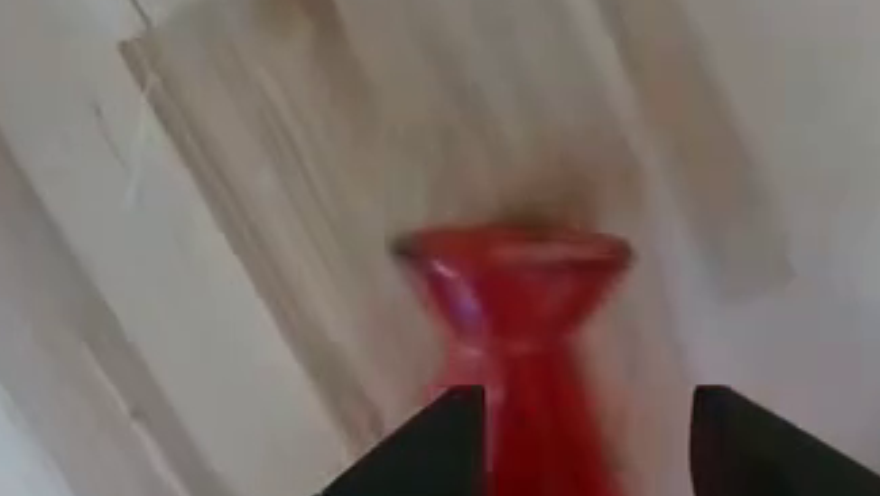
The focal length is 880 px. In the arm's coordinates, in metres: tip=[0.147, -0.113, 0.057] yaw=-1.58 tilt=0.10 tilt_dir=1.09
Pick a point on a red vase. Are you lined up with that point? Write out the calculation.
Red vase: at (518, 280)
Spot straight below the gripper: (603, 278)
Gap right in the picture ≈ -0.014 m
Gap up in the picture ≈ 0.004 m
Picture right, in the arm's axes = (cos(yaw), sin(yaw)) = (cos(-1.58), sin(-1.58)) = (-0.009, -1.000)
Picture up, in the arm's axes = (-sin(yaw), cos(yaw)) = (1.000, -0.009)
Move = gap right × picture right + gap up × picture up = -0.014 × (-0.009, -1.000) + 0.004 × (1.000, -0.009) = (0.004, 0.014) m
Target = tip + move = (0.147, -0.113) + (0.004, 0.014) = (0.151, -0.099) m
Distance to move = √(0.004² + 0.014²) = 0.015 m
Lined up (within 0.02 m)? 0.015 < 0.02, so yes
